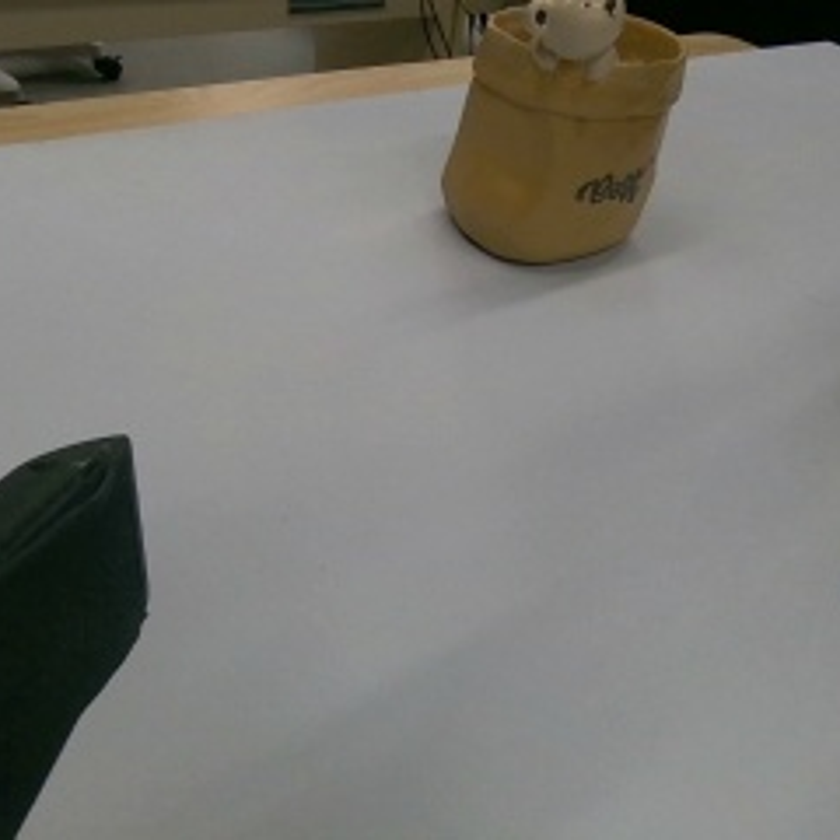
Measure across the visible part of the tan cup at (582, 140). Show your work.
True span ≈ 7.7 cm
Edge pixels: (465, 108), (657, 162)
Apparent span = sqrt((657 - 465)^2 + (162 - 108)^2) = 199 px
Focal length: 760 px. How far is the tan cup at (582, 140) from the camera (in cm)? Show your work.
Depth = focal length * true span / apparent span = 760 * 7.7 / 199 = 29.4 cm
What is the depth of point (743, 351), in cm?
27.4
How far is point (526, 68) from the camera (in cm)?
26.0
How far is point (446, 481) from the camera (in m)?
0.212
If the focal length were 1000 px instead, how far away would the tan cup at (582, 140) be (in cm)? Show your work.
Depth = focal length * true span / apparent span = 1000 * 7.7 / 199 = 38.7 cm
